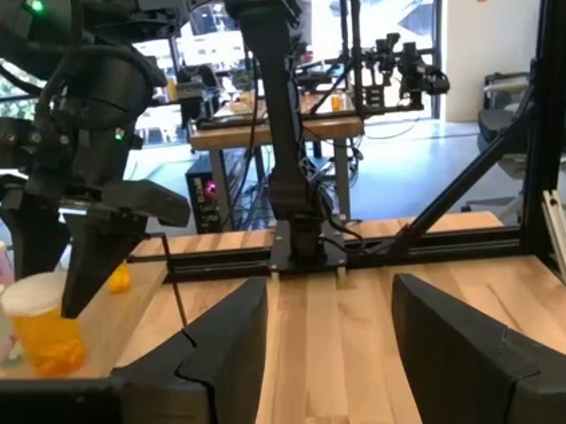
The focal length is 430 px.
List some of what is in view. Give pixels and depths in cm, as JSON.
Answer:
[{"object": "large orange bottle", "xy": [44, 325], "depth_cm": 30.6}]

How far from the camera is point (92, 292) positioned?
307 mm

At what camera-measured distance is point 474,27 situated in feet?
14.892

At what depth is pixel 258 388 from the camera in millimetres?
91

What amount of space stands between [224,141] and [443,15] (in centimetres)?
362.4

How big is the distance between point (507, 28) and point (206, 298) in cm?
502.3

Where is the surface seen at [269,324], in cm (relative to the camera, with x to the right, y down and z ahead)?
(-1.8, 15.5, 59.6)

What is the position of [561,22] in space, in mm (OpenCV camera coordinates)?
(366, -250, 563)

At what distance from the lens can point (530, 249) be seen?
686 millimetres

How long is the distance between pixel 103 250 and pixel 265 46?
374mm

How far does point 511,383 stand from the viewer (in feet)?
0.187

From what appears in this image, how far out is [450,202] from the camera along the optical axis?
26.10 inches

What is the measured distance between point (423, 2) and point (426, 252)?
4.550 metres

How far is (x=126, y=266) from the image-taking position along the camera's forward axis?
1.450ft

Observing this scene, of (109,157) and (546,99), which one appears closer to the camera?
(109,157)

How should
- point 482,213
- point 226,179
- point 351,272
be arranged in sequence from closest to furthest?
point 351,272 → point 482,213 → point 226,179

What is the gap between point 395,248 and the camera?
0.703m

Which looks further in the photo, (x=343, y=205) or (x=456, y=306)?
(x=343, y=205)
